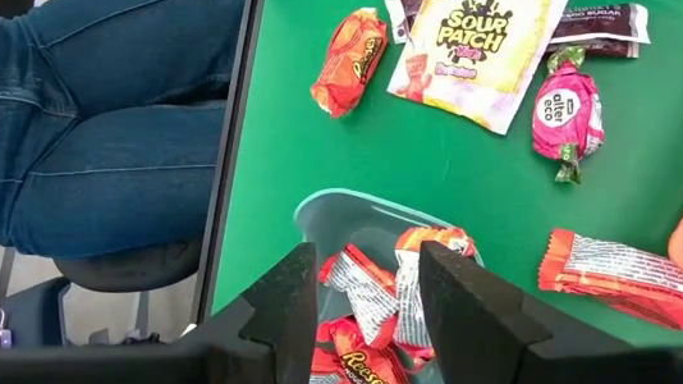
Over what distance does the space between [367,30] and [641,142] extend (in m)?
0.169

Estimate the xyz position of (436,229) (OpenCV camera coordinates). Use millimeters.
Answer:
(41, 16, 182)

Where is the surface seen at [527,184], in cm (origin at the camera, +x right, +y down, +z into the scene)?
(10.5, -0.4, 23.8)

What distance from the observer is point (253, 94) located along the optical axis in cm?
31.9

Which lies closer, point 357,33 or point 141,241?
point 357,33

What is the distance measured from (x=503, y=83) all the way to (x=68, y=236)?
22.67 inches

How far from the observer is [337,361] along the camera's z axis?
0.239 m

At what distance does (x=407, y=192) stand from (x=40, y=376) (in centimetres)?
24.0

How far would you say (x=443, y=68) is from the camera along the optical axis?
25.3cm

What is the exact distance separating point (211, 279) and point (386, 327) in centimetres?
15.5

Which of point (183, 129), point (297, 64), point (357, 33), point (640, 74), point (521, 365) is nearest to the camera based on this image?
point (521, 365)

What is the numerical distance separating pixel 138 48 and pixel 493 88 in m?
0.508

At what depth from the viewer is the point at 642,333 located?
0.209 meters

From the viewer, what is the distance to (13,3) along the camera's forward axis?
1700mm

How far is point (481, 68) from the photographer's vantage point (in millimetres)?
242

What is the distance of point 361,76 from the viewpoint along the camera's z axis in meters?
0.268

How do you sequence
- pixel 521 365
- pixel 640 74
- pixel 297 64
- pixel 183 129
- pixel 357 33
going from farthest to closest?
pixel 183 129
pixel 297 64
pixel 357 33
pixel 640 74
pixel 521 365

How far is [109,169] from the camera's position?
53.1 centimetres

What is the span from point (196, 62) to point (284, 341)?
0.593m

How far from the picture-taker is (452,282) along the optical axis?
85 millimetres

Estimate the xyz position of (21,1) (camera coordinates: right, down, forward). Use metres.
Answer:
(-1.382, -0.819, 1.732)

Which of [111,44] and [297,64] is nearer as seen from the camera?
[297,64]
